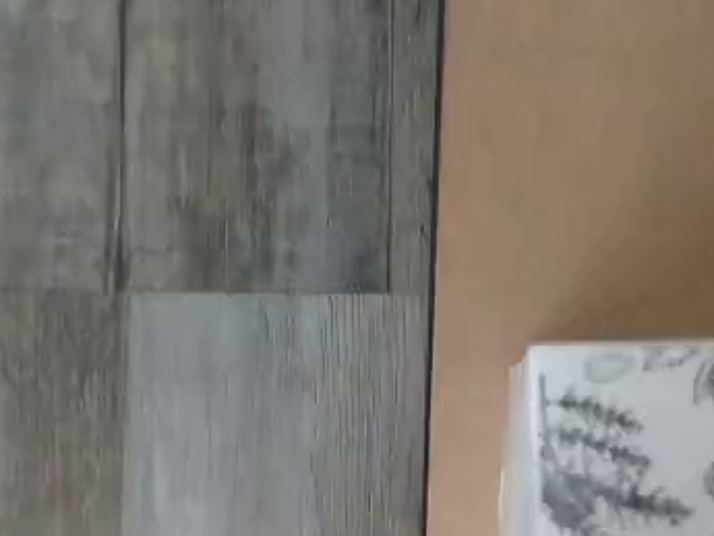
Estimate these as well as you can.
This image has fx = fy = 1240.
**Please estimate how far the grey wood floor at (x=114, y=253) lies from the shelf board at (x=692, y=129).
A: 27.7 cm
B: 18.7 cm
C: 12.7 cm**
B

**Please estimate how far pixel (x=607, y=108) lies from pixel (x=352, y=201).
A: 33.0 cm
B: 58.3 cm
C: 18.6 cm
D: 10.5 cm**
D

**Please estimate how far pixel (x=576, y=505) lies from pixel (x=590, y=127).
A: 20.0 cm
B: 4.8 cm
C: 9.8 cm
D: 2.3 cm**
A

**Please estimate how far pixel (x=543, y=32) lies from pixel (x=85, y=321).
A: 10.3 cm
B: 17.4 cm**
B

